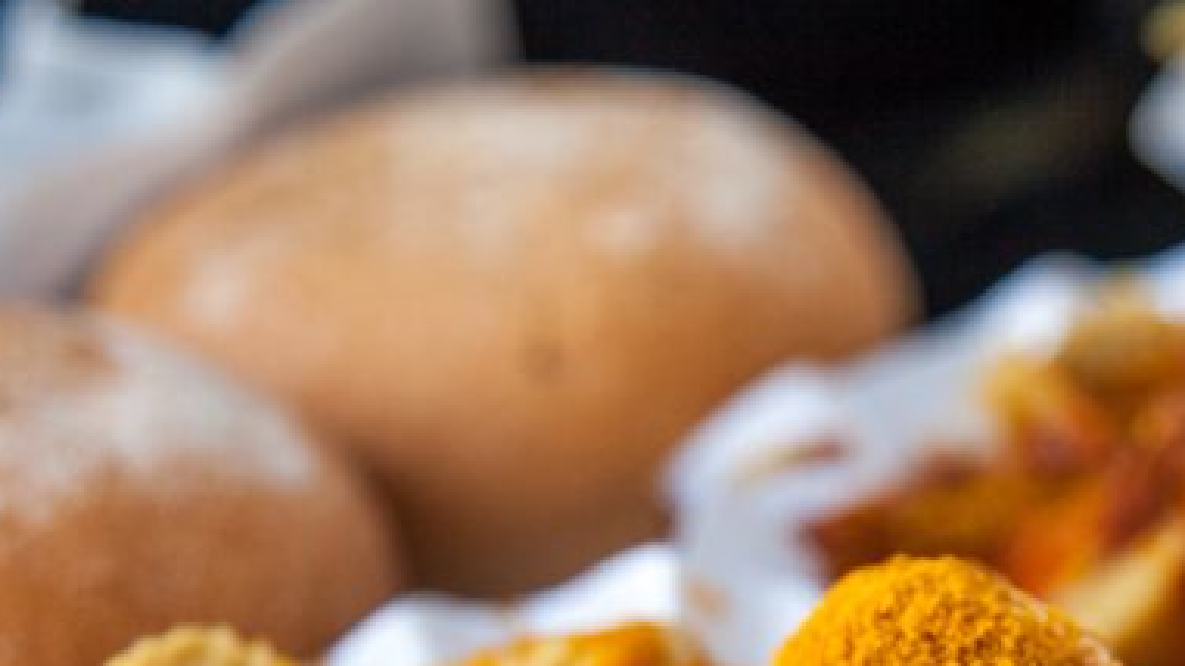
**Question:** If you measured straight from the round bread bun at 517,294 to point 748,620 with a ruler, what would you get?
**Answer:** about 7.4 cm

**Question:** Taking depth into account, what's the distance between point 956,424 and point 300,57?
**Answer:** about 11.8 cm

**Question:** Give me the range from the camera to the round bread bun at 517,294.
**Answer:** about 45.8 cm

